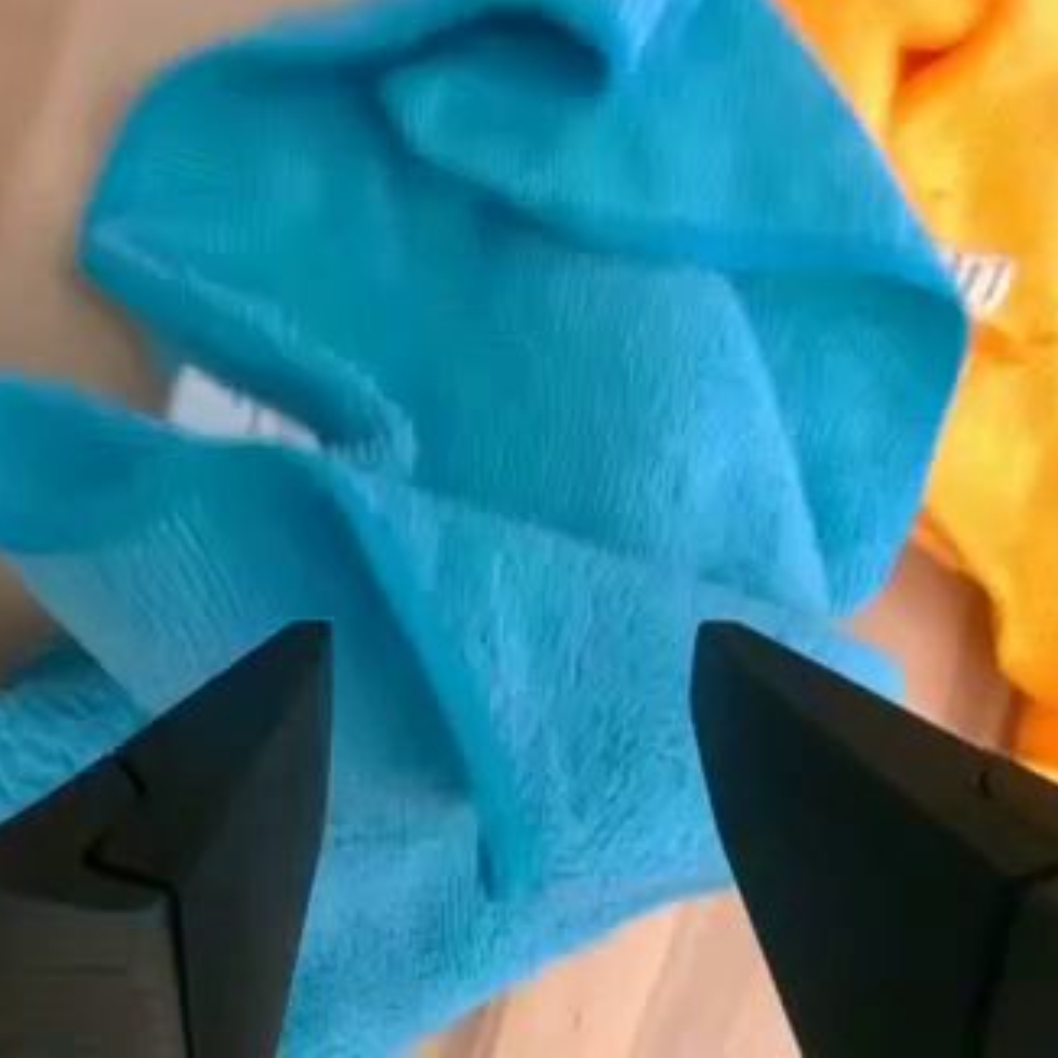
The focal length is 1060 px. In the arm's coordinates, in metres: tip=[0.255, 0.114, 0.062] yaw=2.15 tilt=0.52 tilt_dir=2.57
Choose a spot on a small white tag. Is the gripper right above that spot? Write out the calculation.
Small white tag: at (212, 410)
Spot straight below the gripper: (281, 525)
Gap right in the picture ≈ -0.012 m
Gap up in the picture ≈ 0.020 m
Picture right, in the arm's axes = (cos(yaw), sin(yaw)) = (cos(2.15), sin(2.15)) = (-0.547, 0.837)
Picture up, in the arm's axes = (-sin(yaw), cos(yaw)) = (-0.837, -0.547)
Move = gap right × picture right + gap up × picture up = -0.012 × (-0.547, 0.837) + 0.020 × (-0.837, -0.547) = (-0.010, -0.021) m
Goal = tip + move = (0.255, 0.114) + (-0.010, -0.021) = (0.245, 0.093) m
Length of the move = √((-0.010)² + (-0.021)²) = 0.023 m
Lined up (within 0.02 m)? 0.023 ≥ 0.02, so no
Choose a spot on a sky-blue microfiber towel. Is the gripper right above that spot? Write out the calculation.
Sky-blue microfiber towel: at (498, 212)
Spot straight below the gripper: (281, 525)
Gap right in the picture ≈ 0.035 m
Gap up in the picture ≈ 0.051 m
Picture right, in the arm's axes = (cos(yaw), sin(yaw)) = (cos(2.15), sin(2.15)) = (-0.547, 0.837)
Picture up, in the arm's axes = (-sin(yaw), cos(yaw)) = (-0.837, -0.547)
Move = gap right × picture right + gap up × picture up = 0.035 × (-0.547, 0.837) + 0.051 × (-0.837, -0.547) = (-0.062, 0.001) m
Goal = tip + move = (0.255, 0.114) + (-0.062, 0.001) = (0.193, 0.115) m
Length of the move = √((-0.062)² + 0.001²) = 0.062 m
Lined up (within 0.02 m)? 0.062 ≥ 0.02, so no
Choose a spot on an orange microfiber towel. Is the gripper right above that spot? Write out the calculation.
Orange microfiber towel: at (968, 1)
Spot straight below the gripper: (281, 525)
Gap right in the picture ≈ 0.141 m
Gap up in the picture ≈ 0.099 m
Picture right, in the arm's axes = (cos(yaw), sin(yaw)) = (cos(2.15), sin(2.15)) = (-0.547, 0.837)
Picture up, in the arm's axes = (-sin(yaw), cos(yaw)) = (-0.837, -0.547)
Move = gap right × picture right + gap up × picture up = 0.141 × (-0.547, 0.837) + 0.099 × (-0.837, -0.547) = (-0.160, 0.064) m
Goal = tip + move = (0.255, 0.114) + (-0.160, 0.064) = (0.095, 0.178) m
Length of the move = √((-0.160)² + 0.064²) = 0.172 m
Lined up (within 0.02 m)? 0.172 ≥ 0.02, so no
